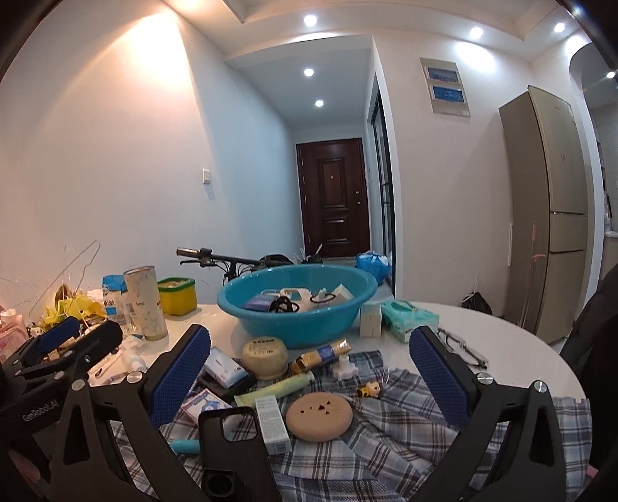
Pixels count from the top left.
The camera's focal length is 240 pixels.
The front-to-back separation from the round yellow jar near (266,358) back to the green tissue box near (409,318) is 8.4cm.
Of the two, the plaid cloth near (386,432) and the tan round compact near (318,416), the one nearest the camera is the plaid cloth.
The image puts the black phone case near (231,443) at a depth of 20.5cm.
Comparing how far the green tube near (276,388) and the tall tumbler near (145,303) are from the camera, the farther is the tall tumbler.
Between the point at (401,133) and the point at (336,245), the one that lies farther from the camera is the point at (336,245).
Checking the point at (284,358) against the point at (313,126), the one with less depth is the point at (284,358).
